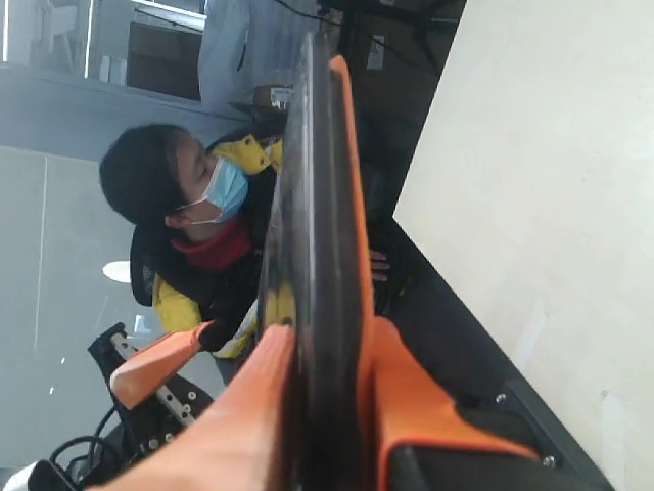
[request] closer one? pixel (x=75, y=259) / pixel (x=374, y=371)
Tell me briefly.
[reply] In the depth comparison of pixel (x=75, y=259) and pixel (x=374, y=371), the closer one is pixel (x=374, y=371).
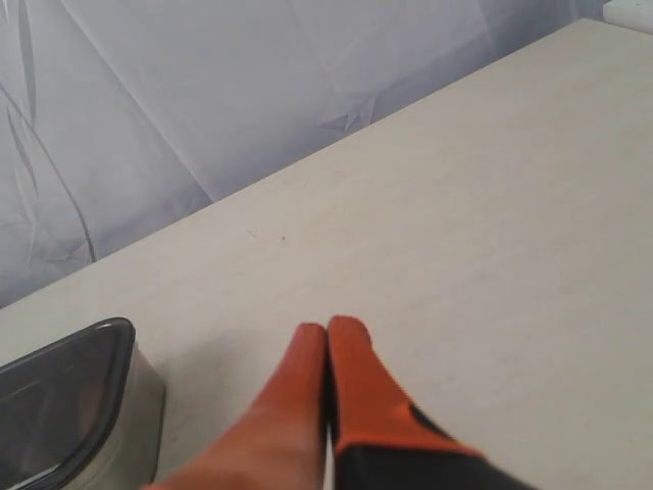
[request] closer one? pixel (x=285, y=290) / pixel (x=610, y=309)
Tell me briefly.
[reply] In the depth comparison of pixel (x=285, y=290) and pixel (x=610, y=309), the closer one is pixel (x=610, y=309).
